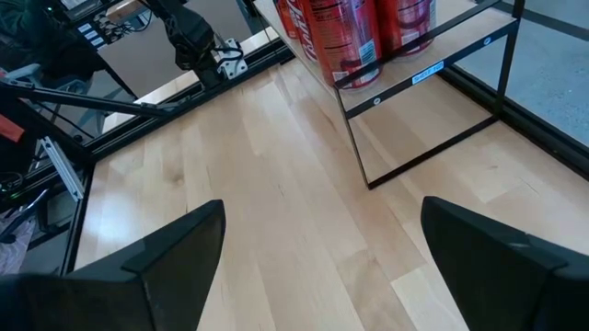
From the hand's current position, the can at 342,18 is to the right.
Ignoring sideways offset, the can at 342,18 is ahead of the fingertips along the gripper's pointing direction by 7.3 in.
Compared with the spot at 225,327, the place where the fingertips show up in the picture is higher.
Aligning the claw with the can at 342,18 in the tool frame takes 1.2 in to the right and 3.3 in up.
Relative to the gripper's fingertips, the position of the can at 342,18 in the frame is higher.
